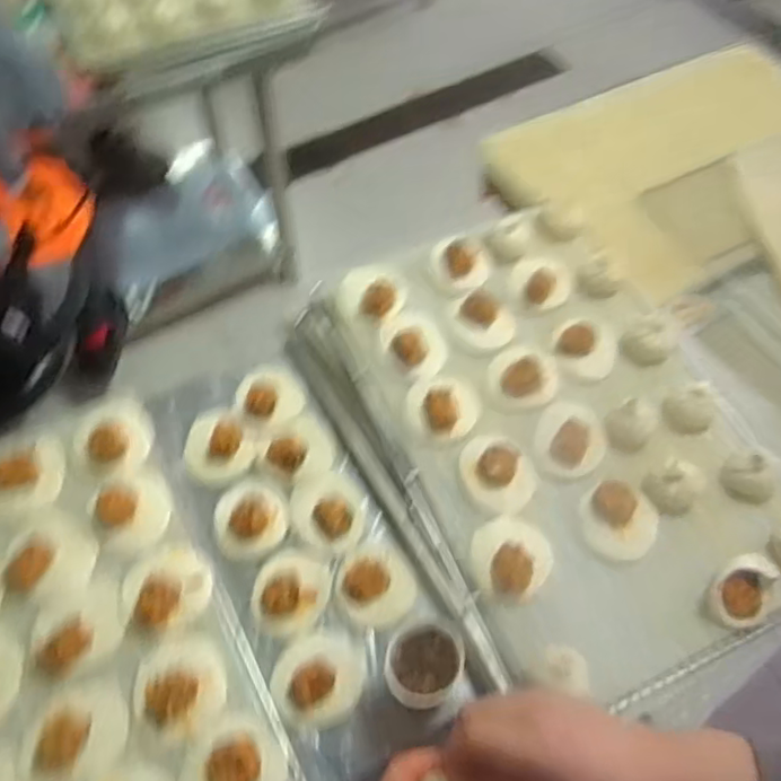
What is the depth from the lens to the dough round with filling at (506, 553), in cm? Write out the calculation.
Opposite edges: (513, 517), (513, 601)
Actual size across the line of sight ≈ 8.7 cm
Apparent size = 601 − 517 = 84 px
Focal length ≈ 710 px
Depth = focal length × actual size ÷ apparent size = 710 × 8.7 ÷ 84 = 73.5 cm
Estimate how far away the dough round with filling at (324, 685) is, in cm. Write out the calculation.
Opposite edges: (319, 629), (319, 729)
Actual size across the line of sight ≈ 10.0 cm
Apparent size = 729 − 629 = 100 px
Depth = focal length × actual size ÷ apparent size = 710 × 10.0 ÷ 100 = 71.0 cm
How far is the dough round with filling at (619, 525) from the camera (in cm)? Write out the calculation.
Opposite edges: (619, 480), (619, 562)
Actual size across the line of sight ≈ 8.7 cm
Apparent size = 562 − 480 = 82 px
Depth = focal length × actual size ÷ apparent size = 710 × 8.7 ÷ 82 = 75.3 cm
